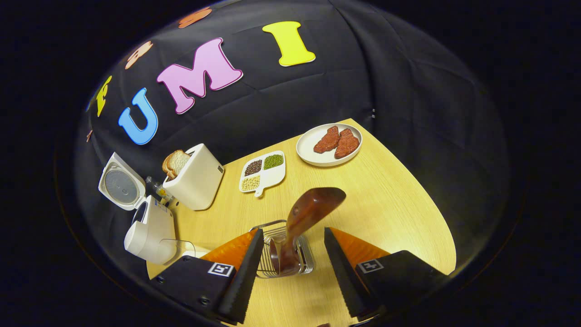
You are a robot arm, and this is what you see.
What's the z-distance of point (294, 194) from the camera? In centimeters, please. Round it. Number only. 34
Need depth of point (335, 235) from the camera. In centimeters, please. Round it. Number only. 12
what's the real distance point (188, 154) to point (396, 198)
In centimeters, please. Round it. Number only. 61
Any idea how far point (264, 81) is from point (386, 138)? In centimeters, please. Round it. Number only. 67
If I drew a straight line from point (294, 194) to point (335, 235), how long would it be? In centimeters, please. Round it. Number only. 23
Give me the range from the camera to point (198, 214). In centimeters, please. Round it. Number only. 41
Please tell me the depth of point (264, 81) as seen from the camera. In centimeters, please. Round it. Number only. 48
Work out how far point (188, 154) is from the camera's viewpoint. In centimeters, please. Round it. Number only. 41
